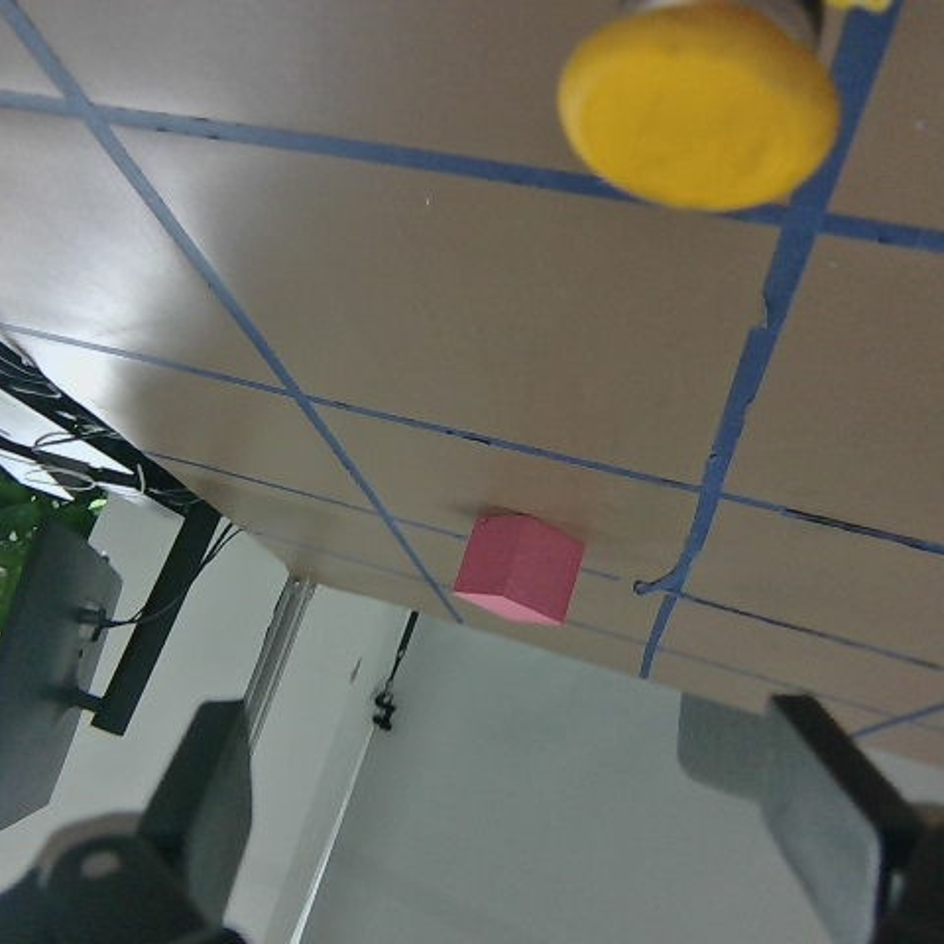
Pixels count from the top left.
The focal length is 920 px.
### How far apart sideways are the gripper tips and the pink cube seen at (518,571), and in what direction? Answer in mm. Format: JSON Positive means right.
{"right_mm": 30}

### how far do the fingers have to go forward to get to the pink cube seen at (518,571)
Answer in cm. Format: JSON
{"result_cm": 42.9}

